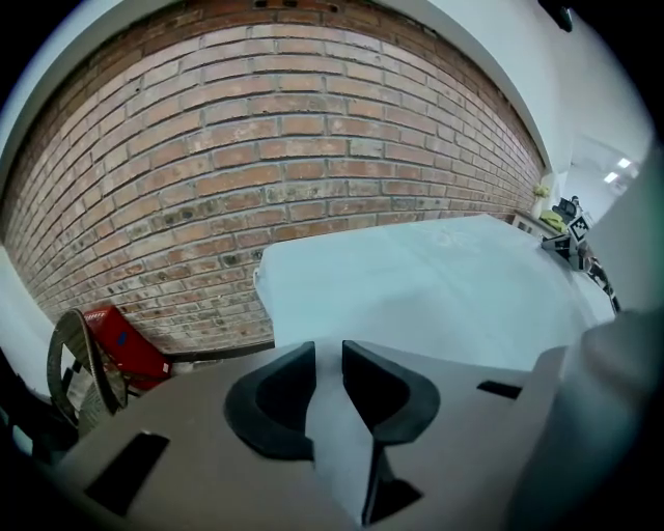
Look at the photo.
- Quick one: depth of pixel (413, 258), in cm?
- approximately 20.7 centimetres
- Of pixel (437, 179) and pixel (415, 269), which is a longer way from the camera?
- pixel (437, 179)
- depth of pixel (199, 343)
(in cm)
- approximately 62.5 centimetres
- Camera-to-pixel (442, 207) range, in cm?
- approximately 60.9 centimetres
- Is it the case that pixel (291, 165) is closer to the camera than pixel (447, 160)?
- yes
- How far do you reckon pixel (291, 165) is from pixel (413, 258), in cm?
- approximately 37.5 centimetres
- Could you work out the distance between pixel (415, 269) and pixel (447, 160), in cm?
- approximately 64.7 centimetres
